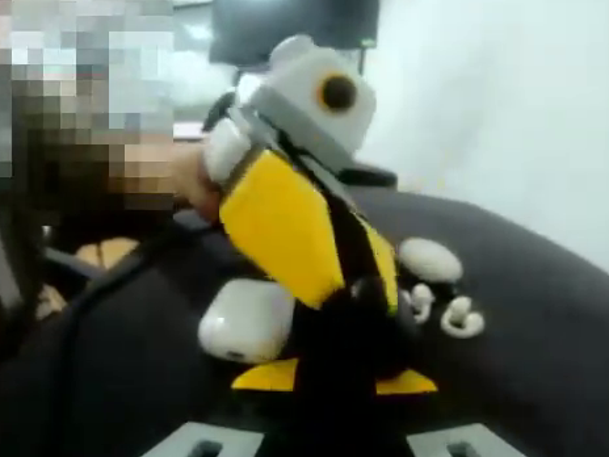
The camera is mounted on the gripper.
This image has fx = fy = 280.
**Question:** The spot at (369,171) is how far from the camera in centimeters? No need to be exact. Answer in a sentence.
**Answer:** It's about 137 centimeters away.

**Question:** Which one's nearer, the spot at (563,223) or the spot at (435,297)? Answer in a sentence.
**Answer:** The spot at (435,297) is nearer the lens.

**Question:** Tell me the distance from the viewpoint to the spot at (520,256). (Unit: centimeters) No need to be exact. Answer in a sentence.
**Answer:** I'd say 30 centimeters.

